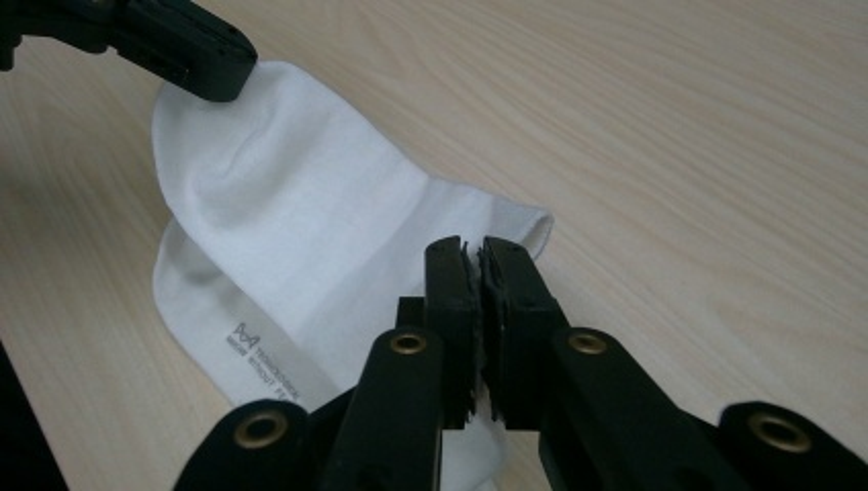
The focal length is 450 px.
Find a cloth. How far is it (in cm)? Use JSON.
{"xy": [312, 213], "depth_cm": 17.2}
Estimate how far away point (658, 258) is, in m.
0.202
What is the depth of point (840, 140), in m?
0.223
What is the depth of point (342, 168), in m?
0.173
